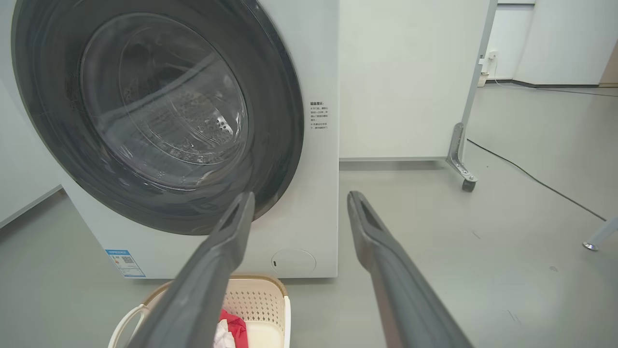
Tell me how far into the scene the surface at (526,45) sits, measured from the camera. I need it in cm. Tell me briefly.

The estimated depth of the surface at (526,45) from the camera is 248.9 cm.

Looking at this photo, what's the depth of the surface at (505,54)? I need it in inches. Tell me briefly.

The camera is separated from the surface at (505,54) by 101.2 in.

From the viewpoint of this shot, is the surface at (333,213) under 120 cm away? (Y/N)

Y

